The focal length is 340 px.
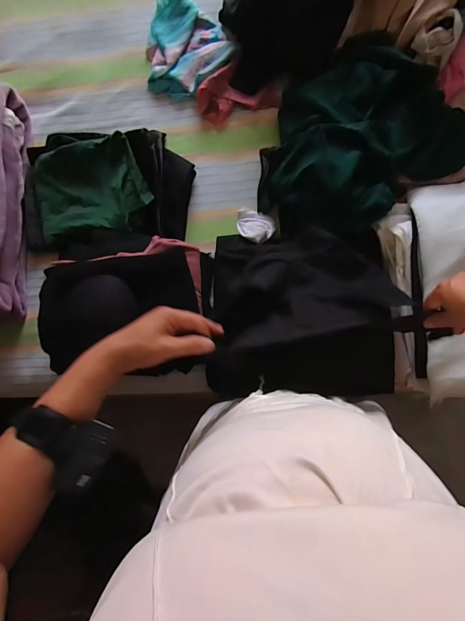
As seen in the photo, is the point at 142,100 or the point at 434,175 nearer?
the point at 434,175

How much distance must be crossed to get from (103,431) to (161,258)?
0.422 meters

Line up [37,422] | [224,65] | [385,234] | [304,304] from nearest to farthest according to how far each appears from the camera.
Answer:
[37,422] → [304,304] → [385,234] → [224,65]

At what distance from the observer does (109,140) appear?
720 mm

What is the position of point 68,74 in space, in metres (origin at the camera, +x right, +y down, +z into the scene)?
(-0.407, -0.585, 0.846)

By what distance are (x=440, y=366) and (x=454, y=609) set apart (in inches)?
20.23

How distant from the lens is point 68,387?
355 mm

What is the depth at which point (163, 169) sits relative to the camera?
74.0cm

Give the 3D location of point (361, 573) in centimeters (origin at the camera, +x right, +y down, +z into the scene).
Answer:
(7.5, 15.1, 19.6)

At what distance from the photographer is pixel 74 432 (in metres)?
0.343

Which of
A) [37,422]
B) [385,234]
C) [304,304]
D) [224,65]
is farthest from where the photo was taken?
[224,65]

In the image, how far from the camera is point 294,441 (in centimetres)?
29.7

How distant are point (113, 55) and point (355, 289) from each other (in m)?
0.825

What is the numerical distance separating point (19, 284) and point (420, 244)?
0.833 m

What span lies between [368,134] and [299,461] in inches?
21.95

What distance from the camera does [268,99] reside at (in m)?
0.741

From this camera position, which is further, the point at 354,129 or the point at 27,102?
the point at 27,102

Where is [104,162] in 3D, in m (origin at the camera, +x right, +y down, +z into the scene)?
(-0.271, -0.312, 0.720)

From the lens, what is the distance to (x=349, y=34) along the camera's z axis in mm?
641

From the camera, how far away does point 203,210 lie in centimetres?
75.1

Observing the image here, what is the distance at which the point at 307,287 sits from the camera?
58.2 centimetres

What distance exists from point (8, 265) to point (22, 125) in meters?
0.333

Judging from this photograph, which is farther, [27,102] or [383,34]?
[27,102]
